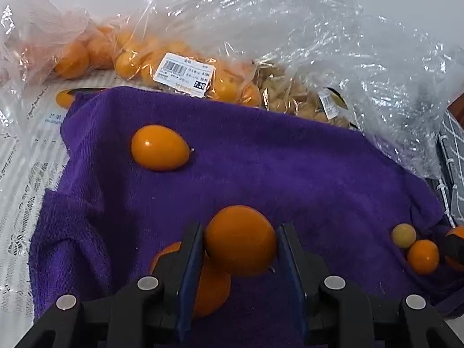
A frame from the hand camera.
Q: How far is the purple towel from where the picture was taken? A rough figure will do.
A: 141 millimetres.
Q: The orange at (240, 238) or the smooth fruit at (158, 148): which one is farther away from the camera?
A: The smooth fruit.
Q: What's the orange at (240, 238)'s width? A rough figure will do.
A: 32 millimetres.
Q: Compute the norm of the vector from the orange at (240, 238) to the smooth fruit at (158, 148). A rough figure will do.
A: 97 millimetres.
